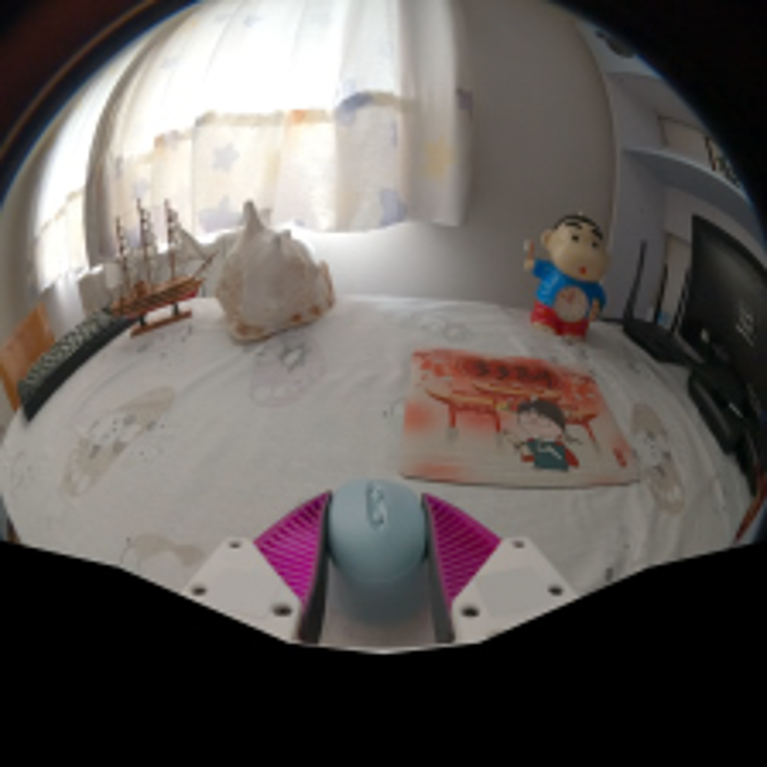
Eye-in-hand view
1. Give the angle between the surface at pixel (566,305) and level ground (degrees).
90
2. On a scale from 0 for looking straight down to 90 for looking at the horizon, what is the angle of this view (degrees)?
53
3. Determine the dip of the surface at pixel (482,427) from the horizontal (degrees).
1
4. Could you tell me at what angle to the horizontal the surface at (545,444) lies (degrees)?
1
